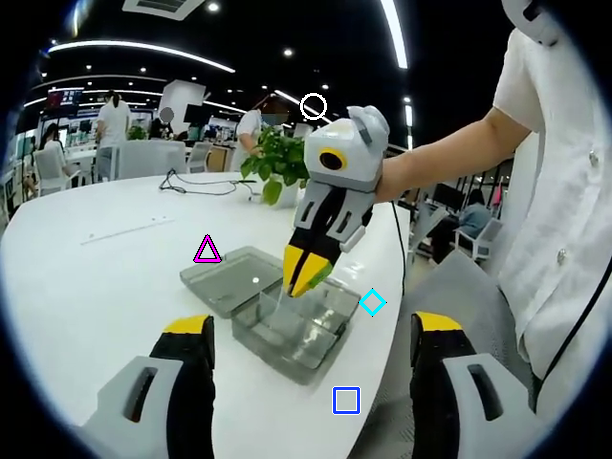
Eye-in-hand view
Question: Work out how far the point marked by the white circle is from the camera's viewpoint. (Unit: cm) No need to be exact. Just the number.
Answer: 479

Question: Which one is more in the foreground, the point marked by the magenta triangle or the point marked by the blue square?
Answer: point marked by the blue square

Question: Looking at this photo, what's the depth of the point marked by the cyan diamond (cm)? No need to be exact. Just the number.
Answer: 35

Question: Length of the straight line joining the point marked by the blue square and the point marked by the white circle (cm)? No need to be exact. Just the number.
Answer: 582

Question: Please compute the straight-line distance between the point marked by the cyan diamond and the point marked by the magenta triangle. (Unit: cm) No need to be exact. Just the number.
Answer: 35

